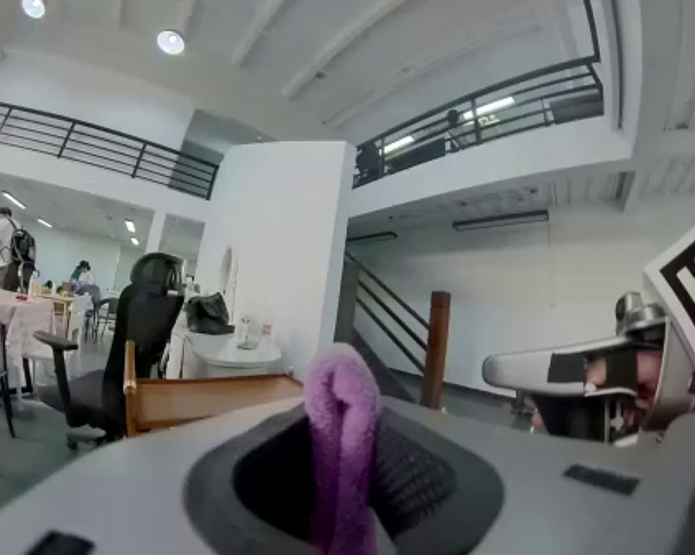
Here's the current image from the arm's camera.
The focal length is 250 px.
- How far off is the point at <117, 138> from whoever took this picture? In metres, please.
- About 2.820 m.
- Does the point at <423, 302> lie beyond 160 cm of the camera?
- yes
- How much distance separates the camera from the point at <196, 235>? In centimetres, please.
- 400.1 cm from the camera.
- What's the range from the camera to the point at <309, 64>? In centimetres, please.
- About 377.3 cm.
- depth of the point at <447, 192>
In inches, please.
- Approximately 86.9 in.
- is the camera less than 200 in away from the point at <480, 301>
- yes
